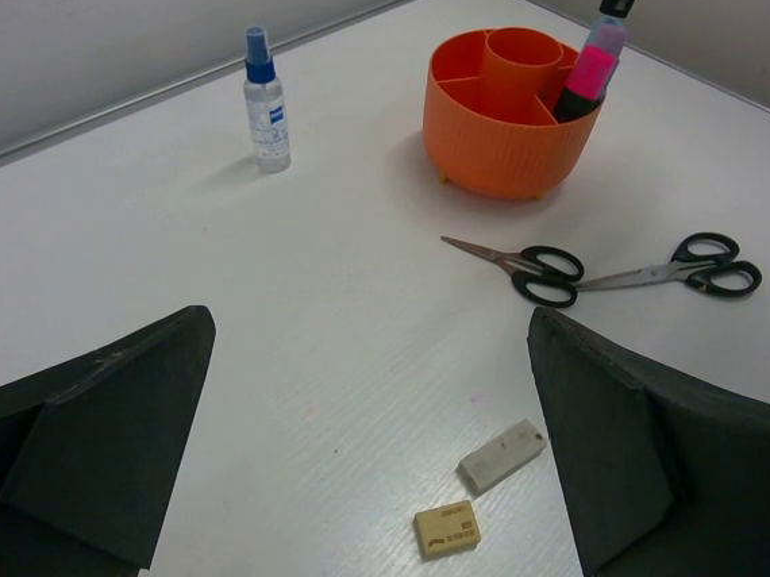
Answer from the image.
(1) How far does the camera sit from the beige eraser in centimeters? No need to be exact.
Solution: Approx. 29cm
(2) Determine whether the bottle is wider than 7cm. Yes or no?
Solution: No
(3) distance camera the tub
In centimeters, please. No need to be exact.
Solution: Approx. 41cm
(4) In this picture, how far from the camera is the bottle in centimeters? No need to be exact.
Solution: Approx. 43cm
